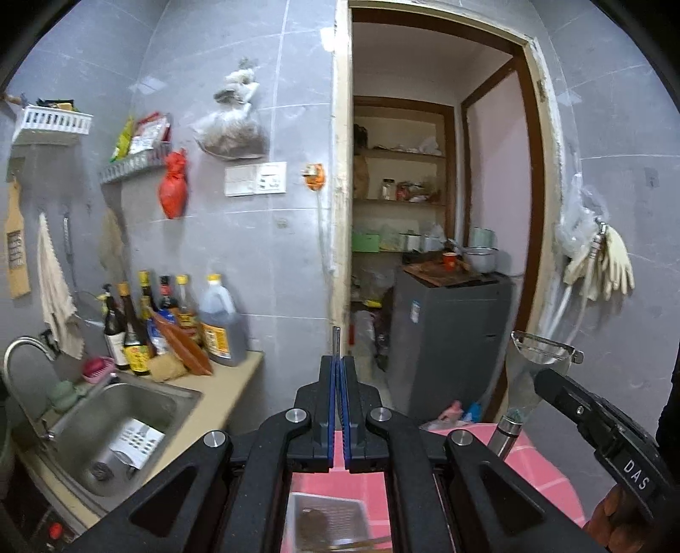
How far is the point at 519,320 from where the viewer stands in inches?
32.31

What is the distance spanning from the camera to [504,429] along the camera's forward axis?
139mm

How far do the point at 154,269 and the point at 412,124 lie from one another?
2.010m

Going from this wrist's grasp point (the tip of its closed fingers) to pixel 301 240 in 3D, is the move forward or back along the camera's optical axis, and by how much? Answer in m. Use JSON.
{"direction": "forward", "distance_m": 0.543}

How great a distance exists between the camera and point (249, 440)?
0.071 metres

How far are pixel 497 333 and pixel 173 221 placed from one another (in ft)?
4.802

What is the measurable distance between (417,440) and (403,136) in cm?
216.6

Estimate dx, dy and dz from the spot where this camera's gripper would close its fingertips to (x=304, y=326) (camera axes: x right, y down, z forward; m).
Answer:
(-0.089, 0.053, 0.616)

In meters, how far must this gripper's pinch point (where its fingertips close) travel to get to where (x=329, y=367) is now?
0.015

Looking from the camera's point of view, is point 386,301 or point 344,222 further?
point 386,301

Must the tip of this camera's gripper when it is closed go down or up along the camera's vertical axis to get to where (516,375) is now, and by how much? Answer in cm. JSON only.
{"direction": "down", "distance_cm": 1.9}

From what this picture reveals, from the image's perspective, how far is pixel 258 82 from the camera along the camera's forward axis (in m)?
0.532

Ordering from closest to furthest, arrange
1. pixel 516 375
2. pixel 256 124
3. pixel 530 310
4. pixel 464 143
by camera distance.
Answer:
pixel 516 375 → pixel 256 124 → pixel 530 310 → pixel 464 143

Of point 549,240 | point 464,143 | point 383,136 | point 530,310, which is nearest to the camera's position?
point 549,240

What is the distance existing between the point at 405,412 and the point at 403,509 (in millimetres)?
1422

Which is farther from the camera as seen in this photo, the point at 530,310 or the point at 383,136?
the point at 383,136

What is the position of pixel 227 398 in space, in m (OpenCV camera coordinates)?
(-0.258, 0.244, 0.556)

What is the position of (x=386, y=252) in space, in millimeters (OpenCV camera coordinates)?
(380, -334, 1935)

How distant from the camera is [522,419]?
0.429ft

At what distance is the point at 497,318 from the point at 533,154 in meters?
0.795

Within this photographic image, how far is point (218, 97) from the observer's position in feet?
1.538

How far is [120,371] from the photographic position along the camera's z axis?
57.4 cm

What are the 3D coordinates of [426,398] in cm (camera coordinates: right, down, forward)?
(47.3, 53.2, 123.5)

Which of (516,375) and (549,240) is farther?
(549,240)

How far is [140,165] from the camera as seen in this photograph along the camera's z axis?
1.666ft

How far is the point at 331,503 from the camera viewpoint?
214 mm

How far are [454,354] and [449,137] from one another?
155.3 centimetres
